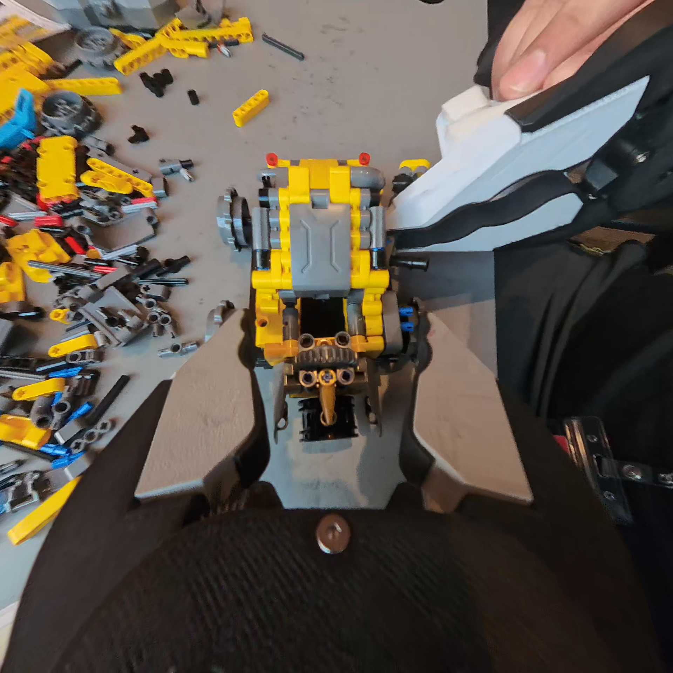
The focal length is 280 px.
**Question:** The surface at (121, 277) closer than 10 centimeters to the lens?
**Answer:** No

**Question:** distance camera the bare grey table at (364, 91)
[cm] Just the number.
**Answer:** 26.2

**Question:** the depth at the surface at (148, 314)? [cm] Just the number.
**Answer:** 18.6

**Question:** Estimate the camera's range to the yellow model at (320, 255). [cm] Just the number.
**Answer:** 11.8

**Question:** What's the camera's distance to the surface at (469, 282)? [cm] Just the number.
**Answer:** 21.0

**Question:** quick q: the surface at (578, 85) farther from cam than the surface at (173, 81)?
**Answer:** No

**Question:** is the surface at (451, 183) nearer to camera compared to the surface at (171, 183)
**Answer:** Yes

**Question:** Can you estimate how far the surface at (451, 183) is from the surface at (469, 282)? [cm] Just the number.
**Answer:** 10.8

